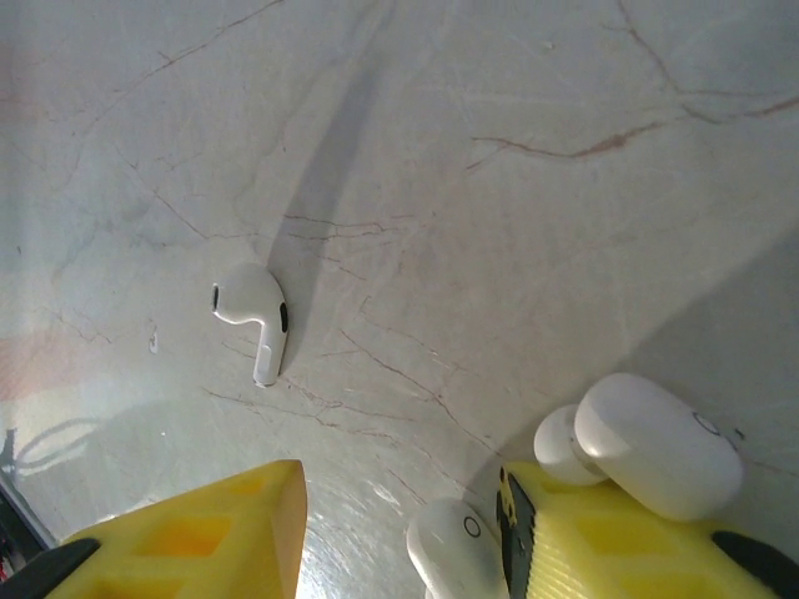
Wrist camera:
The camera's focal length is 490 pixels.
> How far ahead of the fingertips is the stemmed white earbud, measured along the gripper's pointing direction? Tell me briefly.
About 39 millimeters along the axis.
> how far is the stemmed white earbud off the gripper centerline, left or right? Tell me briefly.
Maybe 36 millimeters to the left.
